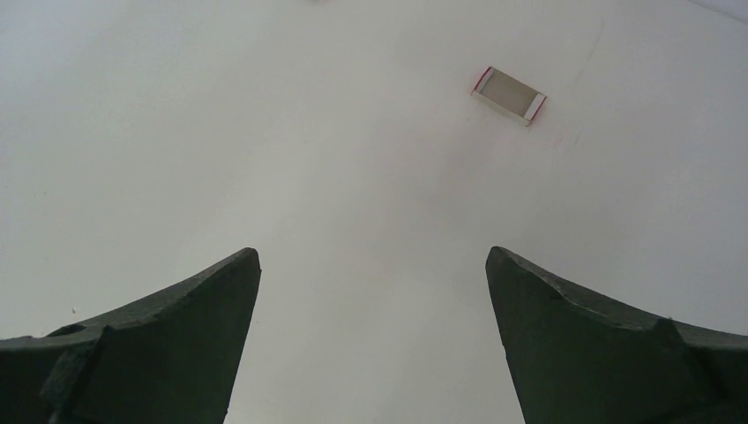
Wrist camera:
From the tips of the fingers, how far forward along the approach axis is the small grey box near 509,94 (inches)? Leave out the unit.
10.4

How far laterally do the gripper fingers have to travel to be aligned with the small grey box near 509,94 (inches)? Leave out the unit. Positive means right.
5.6

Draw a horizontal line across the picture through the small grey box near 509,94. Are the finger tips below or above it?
below

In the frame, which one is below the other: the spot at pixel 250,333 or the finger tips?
the spot at pixel 250,333

